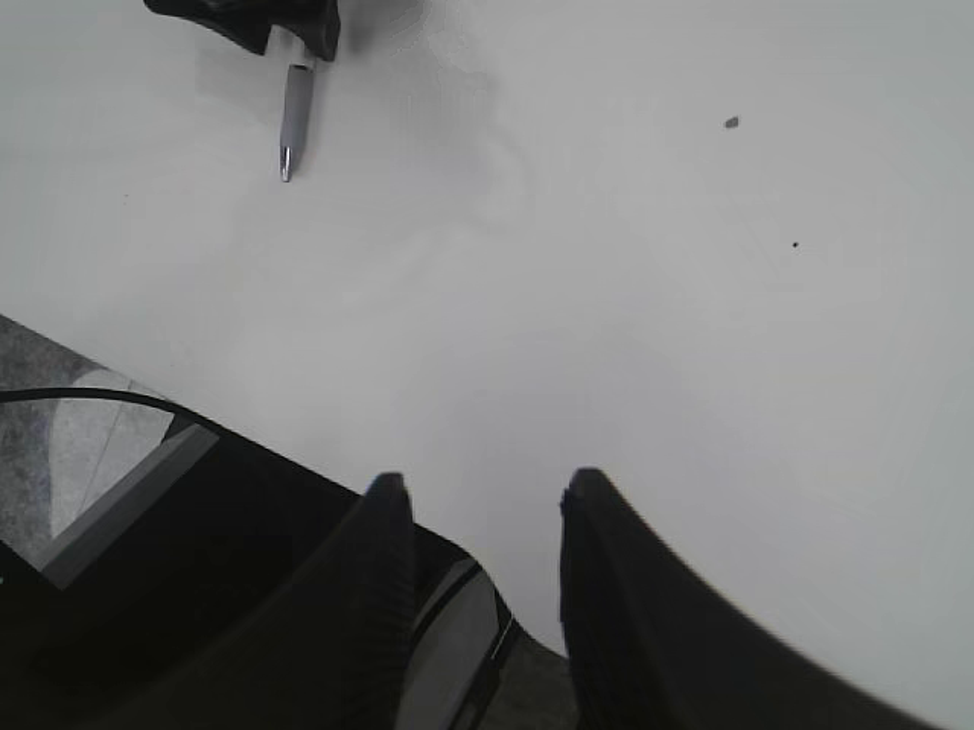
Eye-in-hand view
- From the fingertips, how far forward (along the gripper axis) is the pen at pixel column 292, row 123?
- 279 mm
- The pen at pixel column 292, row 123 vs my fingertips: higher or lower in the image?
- higher
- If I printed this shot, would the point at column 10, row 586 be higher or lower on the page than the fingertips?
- lower
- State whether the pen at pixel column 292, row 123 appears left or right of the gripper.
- left
